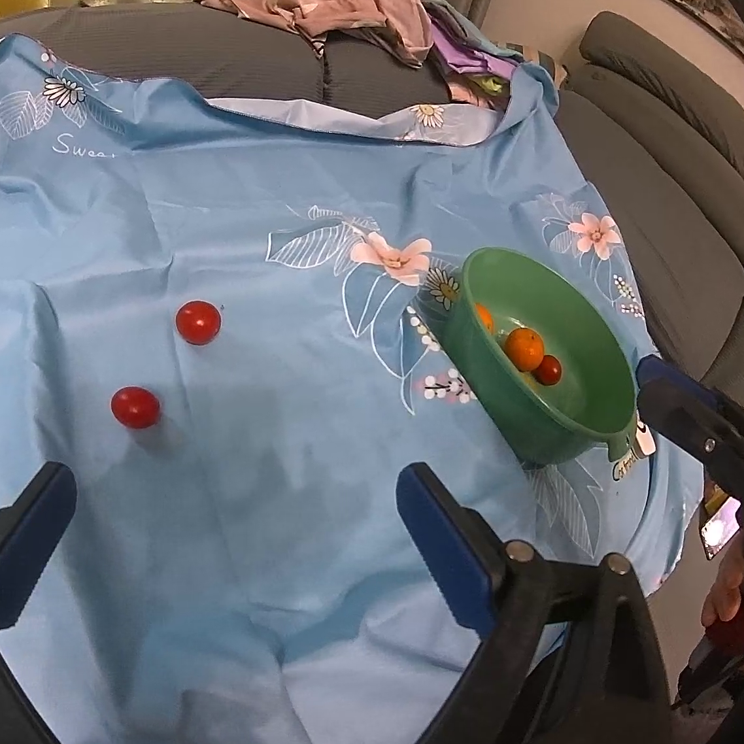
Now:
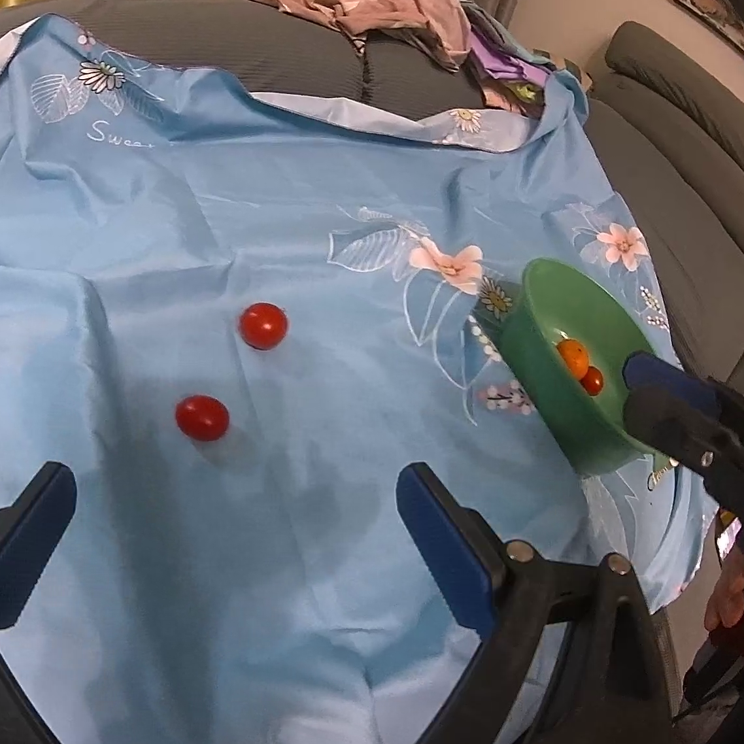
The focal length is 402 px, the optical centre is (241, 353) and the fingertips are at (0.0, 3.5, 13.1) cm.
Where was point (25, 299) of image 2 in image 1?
out of view
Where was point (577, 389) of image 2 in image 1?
[516, 377]
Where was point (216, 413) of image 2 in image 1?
[147, 403]
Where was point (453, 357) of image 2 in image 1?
[391, 348]
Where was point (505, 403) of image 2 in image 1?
[443, 391]
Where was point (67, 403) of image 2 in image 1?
[18, 396]
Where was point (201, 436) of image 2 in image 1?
[133, 424]
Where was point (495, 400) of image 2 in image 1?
[432, 389]
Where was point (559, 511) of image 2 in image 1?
[501, 500]
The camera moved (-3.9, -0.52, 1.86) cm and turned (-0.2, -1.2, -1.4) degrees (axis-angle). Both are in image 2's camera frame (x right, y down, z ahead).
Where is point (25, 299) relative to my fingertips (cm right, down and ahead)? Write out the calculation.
In image 1: out of view, so can't triangulate
Depth by eye ≈ 23.9 cm
Right of the camera ≈ -14.4 cm
Down from the camera ≈ -3.6 cm
Offset = (right, down, depth) − fingertips = (-14.4, -3.6, 23.9) − (0.0, 3.5, 13.1) = (-14.4, -7.1, 10.8) cm
Would the fingertips close on that exact spot? no
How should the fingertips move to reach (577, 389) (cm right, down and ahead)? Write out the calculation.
In image 1: (516, 377)
Lens distortion: too large to triangulate
Depth by eye ≈ 19.1 cm
Right of the camera ≈ 21.7 cm
Down from the camera ≈ 2.3 cm
Offset = (right, down, depth) − fingertips = (21.7, 2.3, 19.1) − (0.0, 3.5, 13.1) = (21.7, -1.2, 6.0) cm
Would the fingertips close on that exact spot? no
